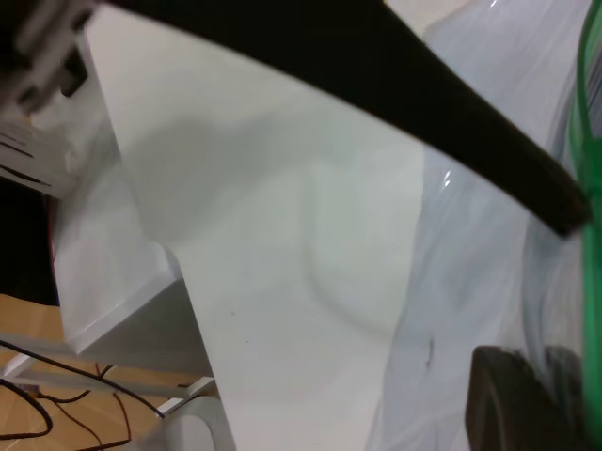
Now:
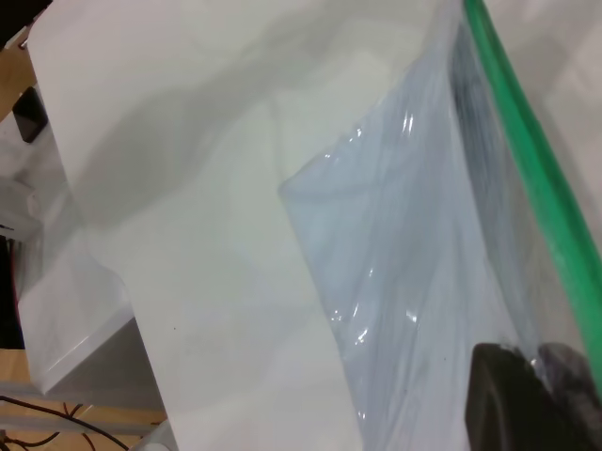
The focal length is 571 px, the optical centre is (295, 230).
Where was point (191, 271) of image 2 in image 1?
[252, 258]
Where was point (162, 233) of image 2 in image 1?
[221, 214]
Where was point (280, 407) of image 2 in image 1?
[350, 418]
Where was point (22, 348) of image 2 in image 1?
[56, 305]
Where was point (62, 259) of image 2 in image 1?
[100, 220]
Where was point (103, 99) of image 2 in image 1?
[160, 61]
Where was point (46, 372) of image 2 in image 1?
[80, 333]
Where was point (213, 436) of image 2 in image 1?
[272, 439]
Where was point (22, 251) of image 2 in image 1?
[59, 208]
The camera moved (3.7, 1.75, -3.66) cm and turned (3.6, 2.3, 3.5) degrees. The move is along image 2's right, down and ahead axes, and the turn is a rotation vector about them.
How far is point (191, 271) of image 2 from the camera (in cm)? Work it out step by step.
In image 1: (252, 258)
Lens distortion: small
Without the rotation = (252, 258) rotated by (-3.6, -2.3, -3.5) degrees = (231, 298)
Parallax in x = 231 − 191 = 40 px
Pixels from centre = 231 − 295 = -64 px
Depth = (focal length × move right − pixels from centre × move ahead) ÷ parallax = (571 × 3.7 − (-64) × (-3.66)) ÷ 40 = (2112.7 − 234.24) ÷ 40 = 1878.46 ÷ 40 = 47.0 cm
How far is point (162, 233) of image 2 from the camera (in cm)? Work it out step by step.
In image 1: (221, 214)
Lens distortion: small
Without the rotation = (221, 214) rotated by (-3.6, -2.3, -3.5) degrees = (198, 255)
Parallax in x = 198 − 162 = 36 px
Pixels from centre = 198 − 295 = -97 px
Depth = (focal length × move right − pixels from centre × move ahead) ÷ parallax = (571 × 3.7 − (-97) × (-3.66)) ÷ 36 = (2112.7 − 355.02) ÷ 36 = 1757.68 ÷ 36 = 48.8 cm
